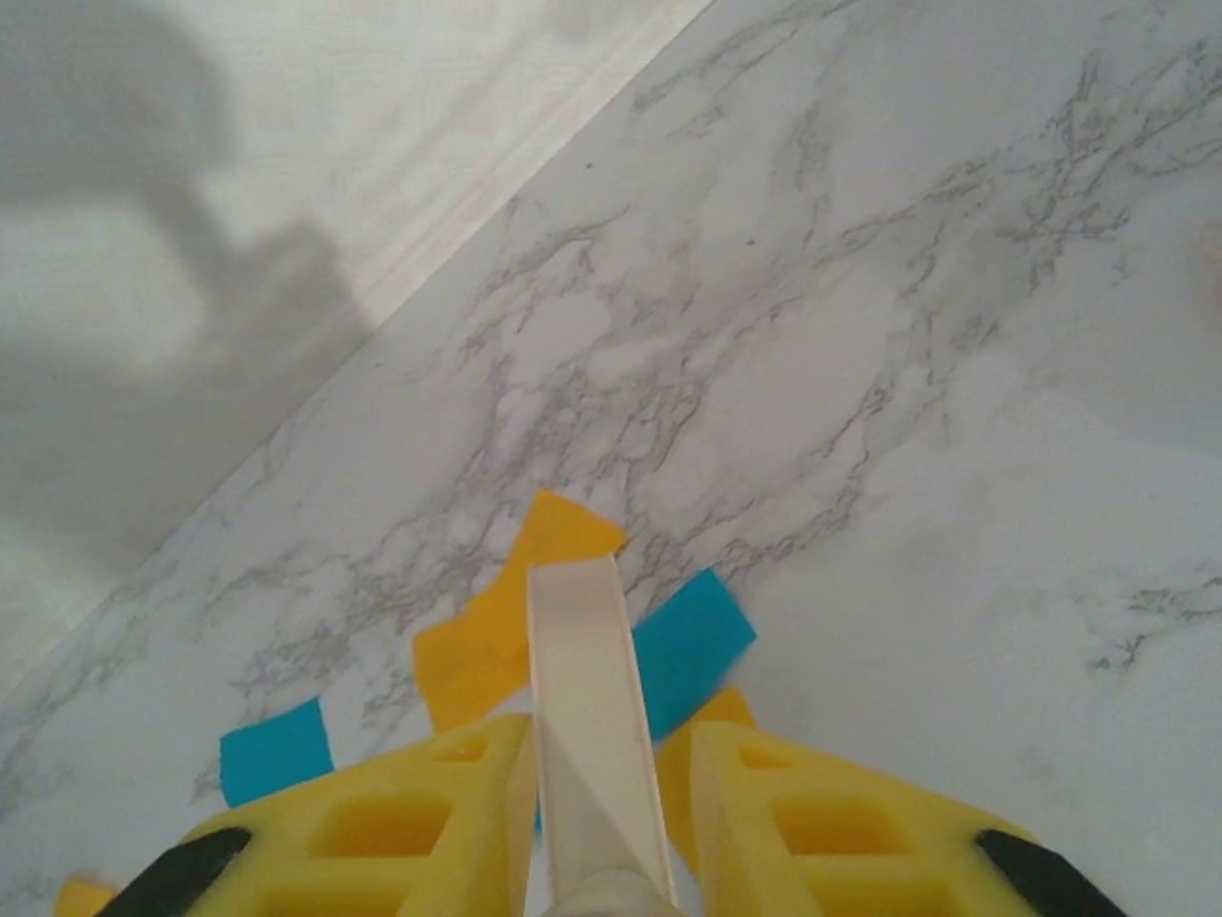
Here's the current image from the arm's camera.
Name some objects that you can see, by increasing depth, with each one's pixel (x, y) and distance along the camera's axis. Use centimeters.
1. blue paper piece: [684, 650], 26.4 cm
2. orange paper piece: [461, 679], 30.9 cm
3. orange paper piece: [554, 530], 31.3 cm
4. blue paper piece: [260, 759], 34.3 cm

